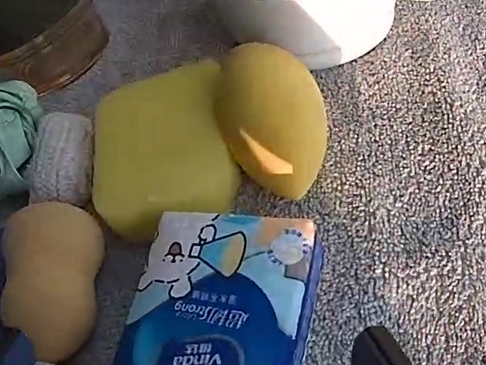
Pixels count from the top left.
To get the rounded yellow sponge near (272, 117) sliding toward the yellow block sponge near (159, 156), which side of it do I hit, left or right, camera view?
right

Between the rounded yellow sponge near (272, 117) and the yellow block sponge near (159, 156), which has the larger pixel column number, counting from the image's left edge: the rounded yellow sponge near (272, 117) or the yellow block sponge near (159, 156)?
the rounded yellow sponge

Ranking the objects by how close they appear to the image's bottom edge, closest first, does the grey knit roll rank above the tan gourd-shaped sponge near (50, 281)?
no

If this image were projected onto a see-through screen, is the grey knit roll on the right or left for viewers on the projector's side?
left

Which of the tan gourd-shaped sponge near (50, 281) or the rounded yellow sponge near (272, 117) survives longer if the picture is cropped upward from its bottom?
the rounded yellow sponge

